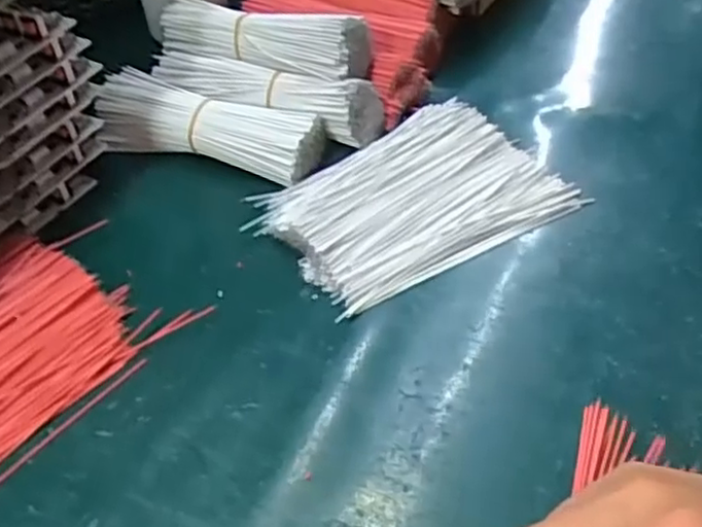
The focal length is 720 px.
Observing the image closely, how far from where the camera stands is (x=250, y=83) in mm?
457

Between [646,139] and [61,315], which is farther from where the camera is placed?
[646,139]

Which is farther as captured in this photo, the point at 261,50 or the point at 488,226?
the point at 261,50

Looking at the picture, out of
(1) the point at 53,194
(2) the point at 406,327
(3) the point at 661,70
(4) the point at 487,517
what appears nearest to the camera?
(4) the point at 487,517

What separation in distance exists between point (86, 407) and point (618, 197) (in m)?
0.30

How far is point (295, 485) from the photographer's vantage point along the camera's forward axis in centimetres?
29.7

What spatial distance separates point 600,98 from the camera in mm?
460

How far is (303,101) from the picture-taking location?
0.44 metres

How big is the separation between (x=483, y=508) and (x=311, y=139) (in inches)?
9.22

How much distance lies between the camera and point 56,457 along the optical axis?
314 mm

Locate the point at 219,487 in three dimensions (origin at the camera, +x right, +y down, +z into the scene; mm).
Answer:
(-55, 94, 299)

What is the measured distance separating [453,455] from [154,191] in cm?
24.9

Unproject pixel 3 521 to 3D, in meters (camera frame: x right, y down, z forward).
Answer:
(-0.142, 0.106, 0.293)

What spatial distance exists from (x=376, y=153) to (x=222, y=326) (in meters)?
0.14

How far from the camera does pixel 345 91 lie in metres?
0.43

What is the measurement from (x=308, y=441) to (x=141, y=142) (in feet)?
0.79

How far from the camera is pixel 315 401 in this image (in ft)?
1.07

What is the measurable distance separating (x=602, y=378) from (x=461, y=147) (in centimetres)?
16.3

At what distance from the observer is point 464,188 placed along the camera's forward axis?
0.40 m

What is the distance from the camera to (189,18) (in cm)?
47.5

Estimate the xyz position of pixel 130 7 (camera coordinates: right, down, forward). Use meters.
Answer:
(-0.175, -0.203, 0.568)

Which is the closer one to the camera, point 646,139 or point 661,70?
point 646,139

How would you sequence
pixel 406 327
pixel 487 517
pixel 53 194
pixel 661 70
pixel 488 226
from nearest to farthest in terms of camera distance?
pixel 487 517, pixel 406 327, pixel 488 226, pixel 53 194, pixel 661 70
